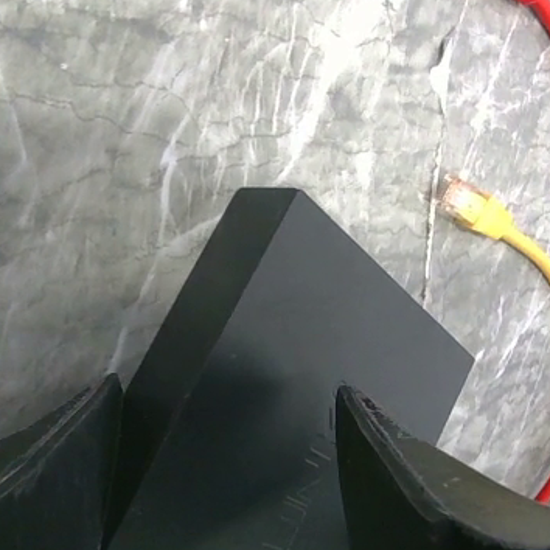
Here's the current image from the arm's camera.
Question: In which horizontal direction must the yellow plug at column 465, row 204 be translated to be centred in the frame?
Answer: Left.

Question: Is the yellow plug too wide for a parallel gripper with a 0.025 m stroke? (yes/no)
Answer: No.

